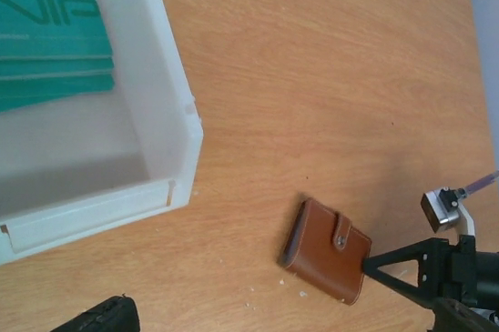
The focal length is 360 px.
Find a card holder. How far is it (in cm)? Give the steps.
Pixel: (326, 248)
Edge pixels: (311, 284), (347, 218)
Size in pixels = √((347 − 311)² + (284 − 218)²) = 75 px
Physical size ≈ 7.9 cm
Distance = focal length × physical size ÷ size in pixels = 360 × 7.9 ÷ 75 = 37.9 cm
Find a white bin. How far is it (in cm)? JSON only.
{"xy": [86, 166], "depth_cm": 24.3}
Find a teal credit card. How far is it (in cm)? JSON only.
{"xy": [47, 16], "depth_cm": 22.5}
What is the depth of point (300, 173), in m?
0.367
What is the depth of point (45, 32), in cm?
22.3
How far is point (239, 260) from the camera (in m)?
0.310
